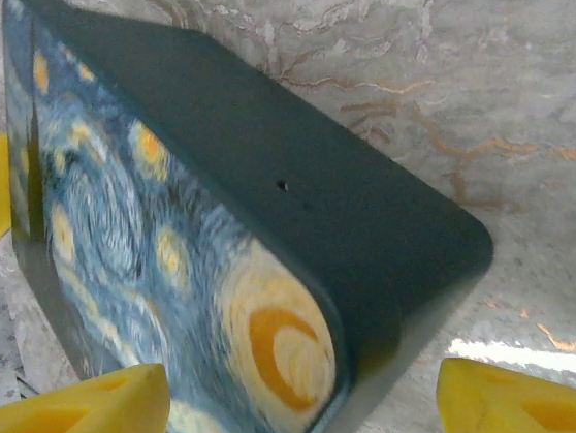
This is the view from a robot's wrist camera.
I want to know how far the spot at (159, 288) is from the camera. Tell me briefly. The depth at the spot at (159, 288) is 10.1 cm.
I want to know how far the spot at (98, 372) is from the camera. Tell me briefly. The depth at the spot at (98, 372) is 14.6 cm.
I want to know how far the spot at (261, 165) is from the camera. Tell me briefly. The depth at the spot at (261, 165) is 9.4 cm.
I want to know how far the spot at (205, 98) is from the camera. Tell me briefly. The depth at the spot at (205, 98) is 11.7 cm.
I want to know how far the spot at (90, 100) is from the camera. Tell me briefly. The depth at the spot at (90, 100) is 11.0 cm.
